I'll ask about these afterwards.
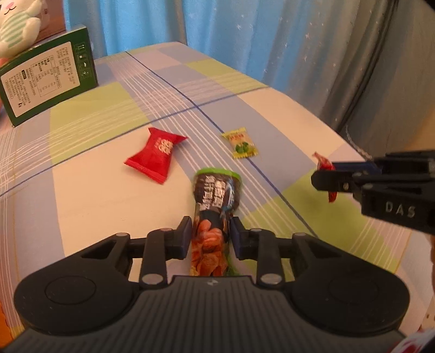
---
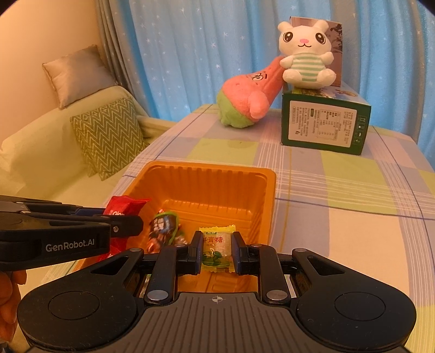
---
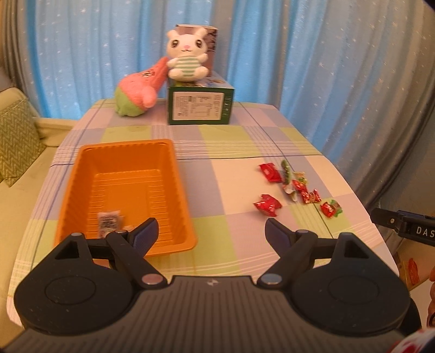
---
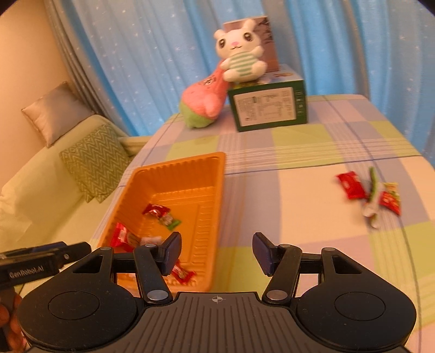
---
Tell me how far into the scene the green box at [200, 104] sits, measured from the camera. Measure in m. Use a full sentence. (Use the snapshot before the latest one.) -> The green box at [200, 104] has a depth from the camera of 0.600 meters.
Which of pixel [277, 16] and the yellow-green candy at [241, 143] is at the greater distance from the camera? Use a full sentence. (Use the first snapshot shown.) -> Of pixel [277, 16] and the yellow-green candy at [241, 143], the one sitting further away is pixel [277, 16].
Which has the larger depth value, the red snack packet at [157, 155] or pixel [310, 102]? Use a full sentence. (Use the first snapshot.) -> Between the red snack packet at [157, 155] and pixel [310, 102], the greater distance from the camera belongs to pixel [310, 102].
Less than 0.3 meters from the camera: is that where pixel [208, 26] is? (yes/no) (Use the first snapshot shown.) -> No
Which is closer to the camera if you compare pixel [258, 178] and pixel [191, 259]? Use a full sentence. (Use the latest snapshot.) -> In the depth comparison of pixel [258, 178] and pixel [191, 259], the closer one is pixel [191, 259].
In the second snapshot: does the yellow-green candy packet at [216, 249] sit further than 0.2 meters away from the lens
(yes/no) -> No
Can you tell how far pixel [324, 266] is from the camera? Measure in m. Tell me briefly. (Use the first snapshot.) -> The z-distance from the camera to pixel [324, 266] is 0.061 meters.
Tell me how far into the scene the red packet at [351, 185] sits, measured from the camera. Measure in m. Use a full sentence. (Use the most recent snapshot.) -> The range from the camera to the red packet at [351, 185] is 0.303 meters.
